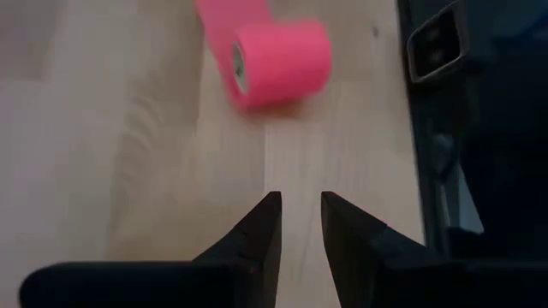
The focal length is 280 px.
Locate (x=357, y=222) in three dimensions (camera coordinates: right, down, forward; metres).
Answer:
(0.023, 0.018, 0.077)

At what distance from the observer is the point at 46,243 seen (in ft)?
0.463

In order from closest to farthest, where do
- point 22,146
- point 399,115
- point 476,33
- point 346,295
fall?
point 346,295
point 22,146
point 476,33
point 399,115

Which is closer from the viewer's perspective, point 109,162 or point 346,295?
point 346,295

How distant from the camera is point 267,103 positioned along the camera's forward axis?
0.576 feet

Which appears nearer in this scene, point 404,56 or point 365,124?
point 365,124

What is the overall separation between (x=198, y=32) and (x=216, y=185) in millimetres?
105

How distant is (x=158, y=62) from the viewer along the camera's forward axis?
177mm

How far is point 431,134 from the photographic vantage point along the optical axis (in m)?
0.220

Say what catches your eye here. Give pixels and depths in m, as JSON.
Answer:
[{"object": "coil", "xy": [278, 62], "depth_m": 0.155}]

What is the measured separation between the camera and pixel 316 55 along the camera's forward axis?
0.161 m

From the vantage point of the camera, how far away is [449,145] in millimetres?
224

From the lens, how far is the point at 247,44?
15.1 centimetres

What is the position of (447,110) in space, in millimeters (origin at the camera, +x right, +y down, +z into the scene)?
(139, -37, 223)

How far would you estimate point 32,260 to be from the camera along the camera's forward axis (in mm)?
138

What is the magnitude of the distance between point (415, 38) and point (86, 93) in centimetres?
23.4

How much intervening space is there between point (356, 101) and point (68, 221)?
7.84 inches

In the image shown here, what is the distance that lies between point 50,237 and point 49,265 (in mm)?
15
